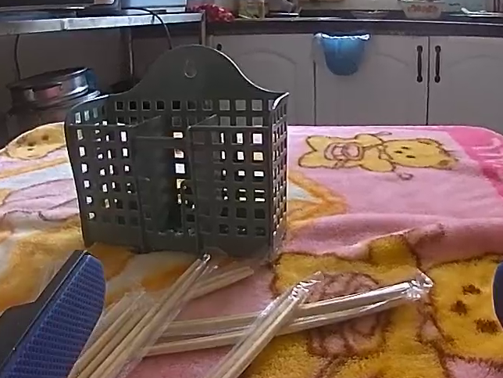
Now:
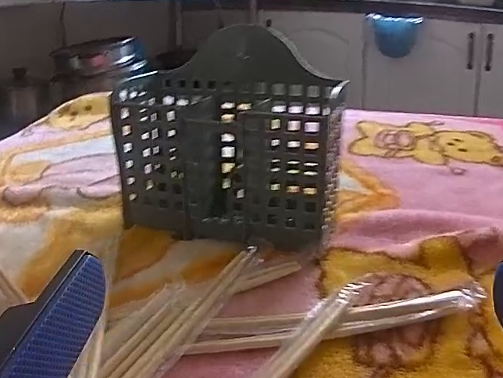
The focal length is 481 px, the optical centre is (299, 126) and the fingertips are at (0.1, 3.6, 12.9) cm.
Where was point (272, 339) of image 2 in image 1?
[228, 337]
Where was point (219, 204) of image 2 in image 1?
[173, 218]
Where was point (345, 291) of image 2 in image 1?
[296, 289]
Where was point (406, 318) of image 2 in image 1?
[356, 311]
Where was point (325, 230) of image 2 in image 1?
[275, 236]
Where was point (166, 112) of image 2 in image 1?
[119, 132]
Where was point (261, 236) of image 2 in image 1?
[214, 245]
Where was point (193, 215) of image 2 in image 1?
[148, 229]
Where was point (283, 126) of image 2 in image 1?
[230, 139]
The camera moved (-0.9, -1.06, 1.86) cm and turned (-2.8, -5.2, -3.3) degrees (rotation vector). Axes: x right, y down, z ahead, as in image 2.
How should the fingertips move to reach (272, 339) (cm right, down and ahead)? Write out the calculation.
Same point in image 1: (228, 337)
Lens distortion: significant, but it mostly cancels in the depth
With the camera's turn undone = (228, 337) rotated by (2.8, 5.2, 3.3) degrees = (262, 305)
Parallax in y = 305 - 339 = -34 px
Pixels from centre = 305 - 126 = 179 px
Depth = (focal length · move down - pixels from centre · move ahead) / parallax = (481 · (-1.06) - 179 · 1.86) / (-34) = (-509.86 - 332.94) / (-34) = -842.8 / (-34) = 24.8 cm
Right of the camera ≈ -1.5 cm
Down from the camera ≈ 11.8 cm
Offset = (right, down, depth) - fingertips = (-1.5, 11.8, 24.8) - (0.1, 3.6, 12.9) = (-1.6, 8.2, 11.9) cm
Is that point where the fingertips would close? no
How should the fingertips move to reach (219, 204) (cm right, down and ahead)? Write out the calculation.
Same point in image 1: (173, 218)
Lens distortion: too large to triangulate
Depth ≈ 36.3 cm
Right of the camera ≈ -6.2 cm
Down from the camera ≈ 6.0 cm
Offset = (right, down, depth) - fingertips = (-6.2, 6.0, 36.3) - (0.1, 3.6, 12.9) = (-6.3, 2.4, 23.4) cm
Is that point where the fingertips would close? no
